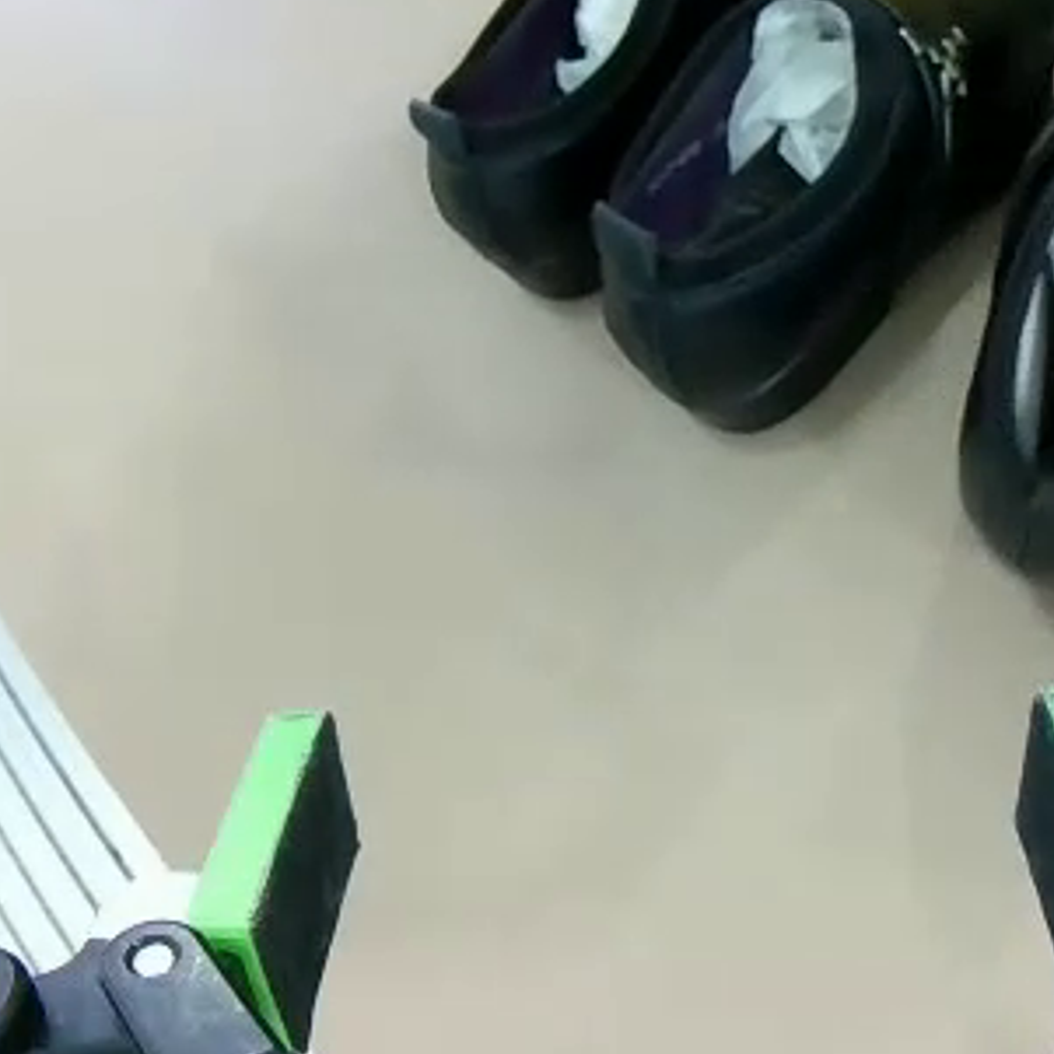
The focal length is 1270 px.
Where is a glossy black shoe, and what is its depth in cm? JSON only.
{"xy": [730, 246], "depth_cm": 36.6}
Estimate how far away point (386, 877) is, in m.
0.407
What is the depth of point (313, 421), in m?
0.502
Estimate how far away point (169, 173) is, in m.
0.608
